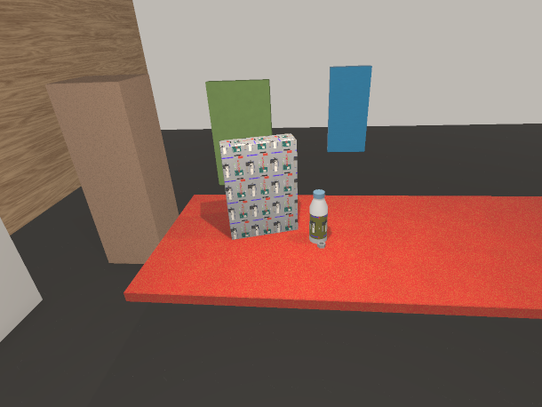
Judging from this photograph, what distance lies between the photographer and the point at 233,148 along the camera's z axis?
31.45 inches

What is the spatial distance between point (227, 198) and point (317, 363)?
1094 mm

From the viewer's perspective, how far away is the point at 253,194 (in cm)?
86.6

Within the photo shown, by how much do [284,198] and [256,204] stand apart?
0.080 meters

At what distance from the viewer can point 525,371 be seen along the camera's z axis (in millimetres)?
1452

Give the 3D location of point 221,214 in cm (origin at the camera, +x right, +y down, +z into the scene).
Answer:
(-16.0, 3.5, 105.1)

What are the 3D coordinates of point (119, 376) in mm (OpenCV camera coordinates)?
(-721, 821, 1544)

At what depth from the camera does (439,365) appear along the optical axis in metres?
1.499

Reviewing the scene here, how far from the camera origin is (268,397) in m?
1.412

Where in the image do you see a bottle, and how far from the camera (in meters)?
[318, 217], 0.840 meters

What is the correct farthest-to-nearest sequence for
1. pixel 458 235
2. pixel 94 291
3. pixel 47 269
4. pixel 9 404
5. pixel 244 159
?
pixel 47 269, pixel 94 291, pixel 9 404, pixel 458 235, pixel 244 159

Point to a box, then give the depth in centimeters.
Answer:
[260,184], 85.7 centimeters

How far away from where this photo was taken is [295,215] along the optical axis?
92.3 centimetres

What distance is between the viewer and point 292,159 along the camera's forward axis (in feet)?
2.766

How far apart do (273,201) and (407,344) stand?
4.010 ft

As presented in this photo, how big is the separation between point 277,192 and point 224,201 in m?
0.315

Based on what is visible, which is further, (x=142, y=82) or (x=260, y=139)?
(x=142, y=82)

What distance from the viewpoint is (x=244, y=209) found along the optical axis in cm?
88.1
